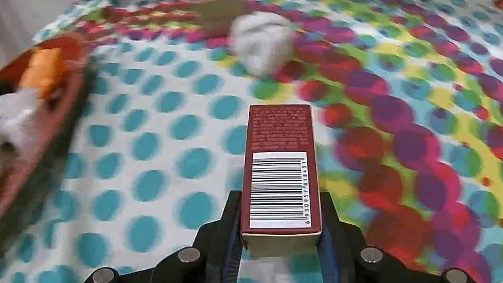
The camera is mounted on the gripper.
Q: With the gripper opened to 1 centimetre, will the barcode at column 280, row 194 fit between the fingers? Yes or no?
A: no
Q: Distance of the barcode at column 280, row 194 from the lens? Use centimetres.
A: 10.2 centimetres
